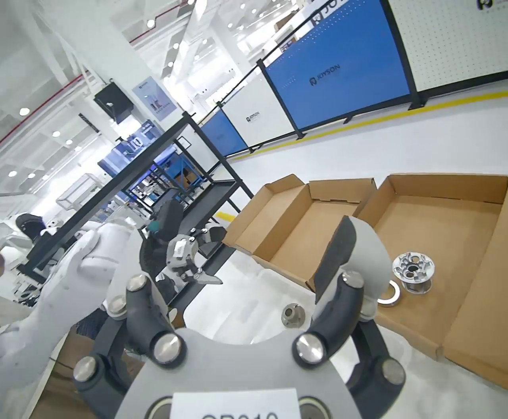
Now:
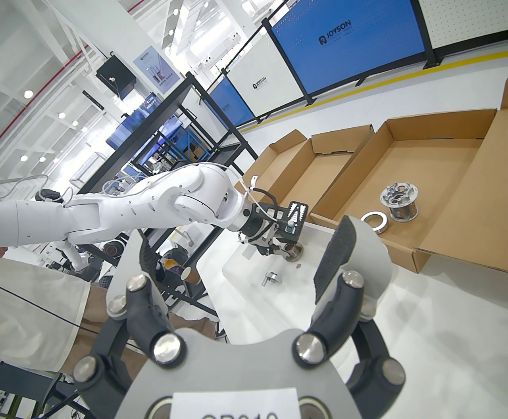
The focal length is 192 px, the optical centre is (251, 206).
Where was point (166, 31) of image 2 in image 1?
[166, 63]
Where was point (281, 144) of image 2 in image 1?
[277, 186]
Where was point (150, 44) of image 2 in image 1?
[149, 74]
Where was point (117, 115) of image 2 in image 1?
[112, 137]
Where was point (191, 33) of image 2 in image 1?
[189, 66]
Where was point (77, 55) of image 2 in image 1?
[77, 78]
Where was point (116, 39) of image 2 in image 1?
[116, 67]
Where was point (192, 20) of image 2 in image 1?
[191, 54]
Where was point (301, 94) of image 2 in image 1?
[292, 129]
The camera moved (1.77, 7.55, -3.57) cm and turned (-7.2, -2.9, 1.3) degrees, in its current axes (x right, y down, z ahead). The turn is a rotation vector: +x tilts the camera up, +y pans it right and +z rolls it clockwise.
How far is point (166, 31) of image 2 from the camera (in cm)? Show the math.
Match in image 1: (166, 63)
Lens distortion: too large to triangulate
Estimated depth ≈ 348.7 cm
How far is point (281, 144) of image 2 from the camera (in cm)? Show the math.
Match in image 1: (277, 186)
Lens distortion: small
Corrected for the turn = (277, 186) rotated by (7.2, 2.9, -1.3) degrees = (287, 160)
Disparity in y = 160 - 144 = 16 px
Pixels from centre = 160 - 206 = -46 px
Depth = (focal length * move down - pixels from centre * move ahead) / disparity = (192 * 7.55 - (-46) * (-3.57)) / 16 = (1449.6 - 164.22) / 16 = 1285.38 / 16 = 80.3 cm
